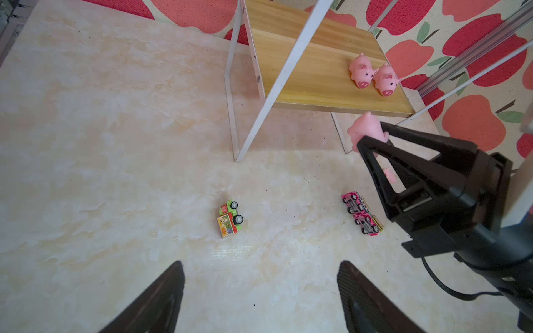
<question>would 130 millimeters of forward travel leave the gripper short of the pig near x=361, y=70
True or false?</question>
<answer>true</answer>
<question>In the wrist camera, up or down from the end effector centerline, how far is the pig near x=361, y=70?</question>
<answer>78 millimeters up</answer>
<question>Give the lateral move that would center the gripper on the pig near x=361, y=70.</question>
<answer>152 millimeters right</answer>
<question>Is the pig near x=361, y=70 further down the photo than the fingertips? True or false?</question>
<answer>false</answer>
